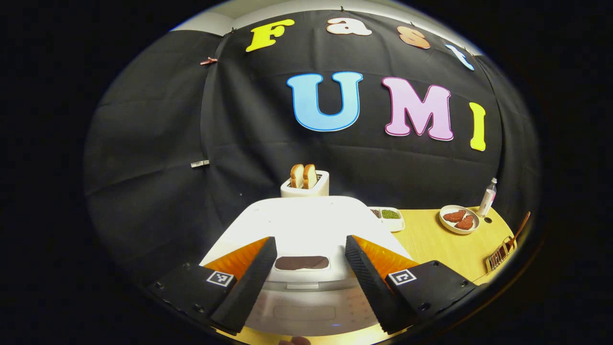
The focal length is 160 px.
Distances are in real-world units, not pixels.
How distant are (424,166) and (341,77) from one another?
1.816 feet

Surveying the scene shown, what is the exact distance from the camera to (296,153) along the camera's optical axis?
64.5cm

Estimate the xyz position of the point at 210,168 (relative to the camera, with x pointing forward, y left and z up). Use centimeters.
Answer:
(72.0, 53.1, 4.6)

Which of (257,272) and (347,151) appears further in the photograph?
(347,151)

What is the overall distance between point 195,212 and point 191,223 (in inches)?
3.09

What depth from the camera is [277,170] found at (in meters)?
0.687

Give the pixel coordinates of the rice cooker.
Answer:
[306, 230]

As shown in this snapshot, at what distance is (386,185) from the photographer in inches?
23.62

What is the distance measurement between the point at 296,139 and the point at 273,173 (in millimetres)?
209

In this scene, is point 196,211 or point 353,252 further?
point 196,211

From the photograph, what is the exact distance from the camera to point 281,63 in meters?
0.514

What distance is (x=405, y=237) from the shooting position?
37.3 centimetres

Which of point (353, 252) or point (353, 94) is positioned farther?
point (353, 94)

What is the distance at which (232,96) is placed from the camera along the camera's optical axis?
23.76 inches

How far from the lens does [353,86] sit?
0.501m

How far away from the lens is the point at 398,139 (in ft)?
1.742

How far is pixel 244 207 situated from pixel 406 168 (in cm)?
84.4

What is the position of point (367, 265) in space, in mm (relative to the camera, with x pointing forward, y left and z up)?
(90, -45, -76)
